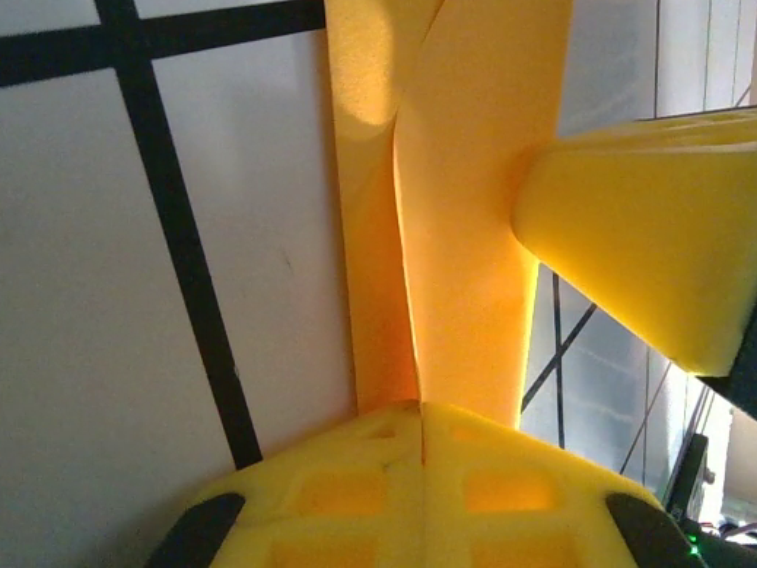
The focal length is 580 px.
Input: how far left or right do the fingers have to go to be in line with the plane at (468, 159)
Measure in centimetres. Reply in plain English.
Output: The side-to-side move that centers the gripper on the plane at (468, 159) is 0.9 centimeters right.
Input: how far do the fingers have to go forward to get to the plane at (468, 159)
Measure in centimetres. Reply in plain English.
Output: Measured along the approach axis, the fingertips are short of the plane at (468, 159) by 2.7 centimeters.
